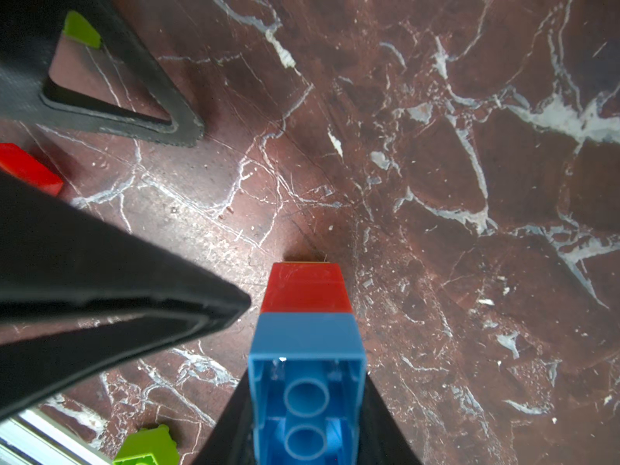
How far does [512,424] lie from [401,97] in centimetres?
25.0

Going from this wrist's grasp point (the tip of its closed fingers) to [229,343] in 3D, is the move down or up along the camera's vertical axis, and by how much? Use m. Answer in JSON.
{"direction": "down", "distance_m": 0.025}

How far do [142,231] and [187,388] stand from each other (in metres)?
0.118

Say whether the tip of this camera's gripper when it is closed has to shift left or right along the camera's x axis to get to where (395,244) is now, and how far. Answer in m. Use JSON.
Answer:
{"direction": "right", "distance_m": 0.056}

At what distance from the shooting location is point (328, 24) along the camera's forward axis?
135mm

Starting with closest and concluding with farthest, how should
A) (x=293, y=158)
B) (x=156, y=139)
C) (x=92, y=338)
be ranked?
1. (x=92, y=338)
2. (x=156, y=139)
3. (x=293, y=158)

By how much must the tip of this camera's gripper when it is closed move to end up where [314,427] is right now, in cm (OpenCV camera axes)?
(0.3, 0.4, -1.9)

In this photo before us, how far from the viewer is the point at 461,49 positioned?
5.48 inches

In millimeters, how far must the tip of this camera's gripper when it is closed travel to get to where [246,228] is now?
94

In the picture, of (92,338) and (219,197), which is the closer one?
(92,338)

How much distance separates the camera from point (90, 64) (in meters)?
0.137

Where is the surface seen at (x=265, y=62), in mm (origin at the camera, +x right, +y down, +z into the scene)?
(-24, -85, 139)

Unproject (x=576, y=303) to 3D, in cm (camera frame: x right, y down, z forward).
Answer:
(18.2, 4.6, 18.4)

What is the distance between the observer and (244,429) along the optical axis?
0.228ft

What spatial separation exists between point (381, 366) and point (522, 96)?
0.182 metres

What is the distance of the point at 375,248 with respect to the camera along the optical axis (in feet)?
0.558

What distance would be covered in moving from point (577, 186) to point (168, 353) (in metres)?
0.288

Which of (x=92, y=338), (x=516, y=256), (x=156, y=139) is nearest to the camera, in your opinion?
(x=92, y=338)

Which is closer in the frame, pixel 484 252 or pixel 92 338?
pixel 92 338

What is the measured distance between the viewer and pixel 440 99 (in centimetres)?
14.6

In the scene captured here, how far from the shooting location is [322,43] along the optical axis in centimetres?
13.7

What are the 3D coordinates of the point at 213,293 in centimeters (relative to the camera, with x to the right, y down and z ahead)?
(-2.4, 1.4, 6.3)

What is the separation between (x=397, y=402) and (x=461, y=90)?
20.6cm

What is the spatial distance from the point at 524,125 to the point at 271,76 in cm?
14.5

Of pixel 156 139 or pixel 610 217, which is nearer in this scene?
pixel 156 139

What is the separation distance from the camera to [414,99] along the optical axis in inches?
5.74

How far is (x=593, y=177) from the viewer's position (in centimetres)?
16.0
